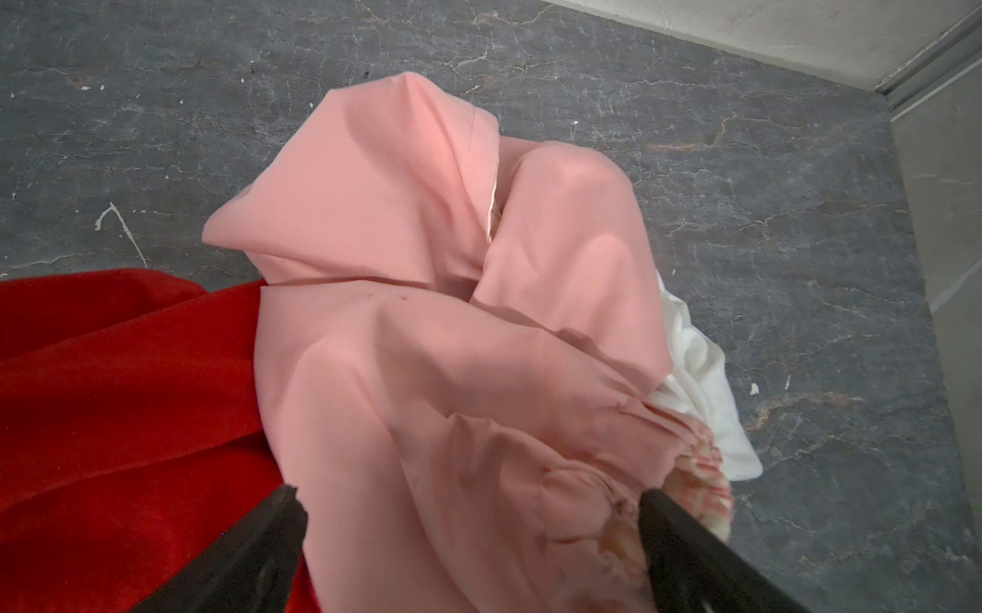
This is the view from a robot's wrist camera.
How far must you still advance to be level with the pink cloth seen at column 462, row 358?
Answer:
0.06 meters
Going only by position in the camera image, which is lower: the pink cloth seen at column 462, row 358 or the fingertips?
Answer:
the fingertips
